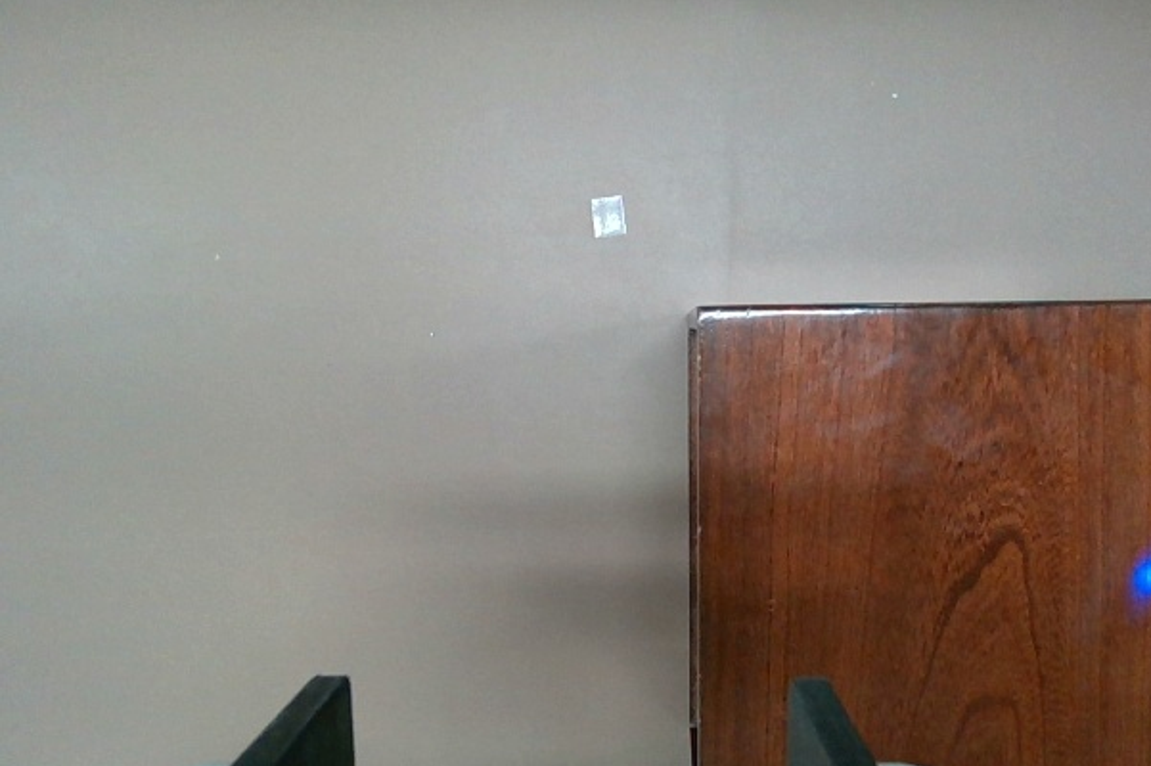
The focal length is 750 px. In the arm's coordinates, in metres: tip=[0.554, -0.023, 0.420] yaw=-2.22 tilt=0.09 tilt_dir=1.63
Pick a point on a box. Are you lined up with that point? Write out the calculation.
Box: at (960, 567)
Spot straight below the gripper: (644, 421)
Offset right in the picture ≈ 0.167 m
Offset up in the picture ≈ -0.045 m
Picture right, in the arm's axes = (cos(yaw), sin(yaw)) = (cos(-2.22), sin(-2.22)) = (-0.605, -0.797)
Picture up, in the arm's axes = (-sin(yaw), cos(yaw)) = (0.797, -0.605)
Move = offset right * picture right + offset up * picture up = 0.167 * (-0.605, -0.797) + (-0.045) * (0.797, -0.605) = (-0.137, -0.106) m
Target = tip + move = (0.554, -0.023) + (-0.137, -0.106) = (0.417, -0.129) m
Length of the move = sqrt((-0.137)^2 + (-0.106)^2) = 0.173 m
Lined up (within 0.02 m)? 0.173 >= 0.02, so no
